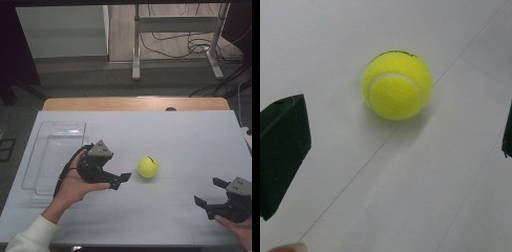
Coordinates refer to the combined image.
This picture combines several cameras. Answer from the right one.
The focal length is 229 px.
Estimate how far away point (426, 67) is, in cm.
21.0
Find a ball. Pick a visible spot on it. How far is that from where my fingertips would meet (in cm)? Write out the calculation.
Where the fingertips would meet: pixel (402, 116), depth ≈ 10.8 cm
Ball: pixel (396, 84), depth ≈ 19.2 cm
Forward = object depth - fingertip depth = 19.2 - 10.8 = 8.4 cm
Right of the fingertips ≈ -0.1 cm
Down from the fingertips ≈ -3.0 cm
Straight-line distance = √(forward² + right² + down²) = √(8.4² + (-0.1)² + (-3.0)²) = 8.9 cm
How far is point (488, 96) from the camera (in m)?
0.274
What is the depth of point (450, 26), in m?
0.333
